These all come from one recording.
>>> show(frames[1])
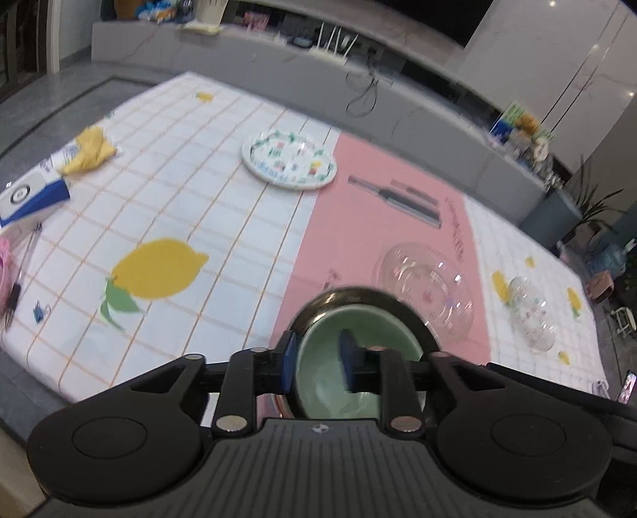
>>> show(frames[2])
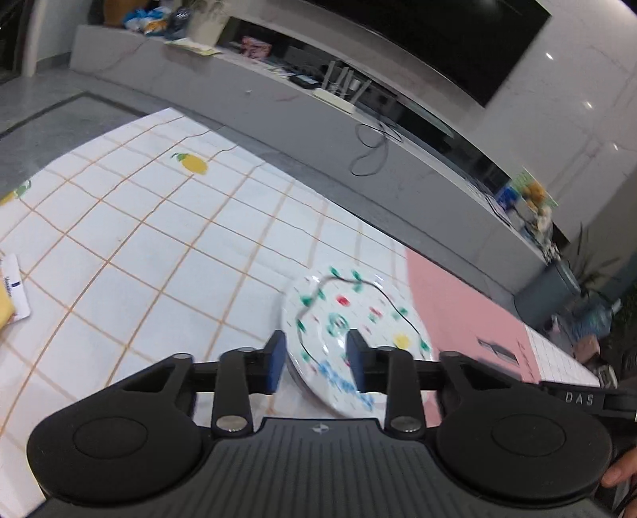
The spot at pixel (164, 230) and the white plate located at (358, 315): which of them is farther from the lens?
white plate located at (358, 315)
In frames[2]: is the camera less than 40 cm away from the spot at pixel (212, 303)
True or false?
true
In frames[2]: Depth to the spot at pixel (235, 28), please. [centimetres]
107.3
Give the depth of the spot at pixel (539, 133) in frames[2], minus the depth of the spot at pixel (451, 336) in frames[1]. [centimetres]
77.0
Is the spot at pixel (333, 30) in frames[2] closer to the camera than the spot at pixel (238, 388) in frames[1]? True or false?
false
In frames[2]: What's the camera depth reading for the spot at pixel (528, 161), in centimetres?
122.1
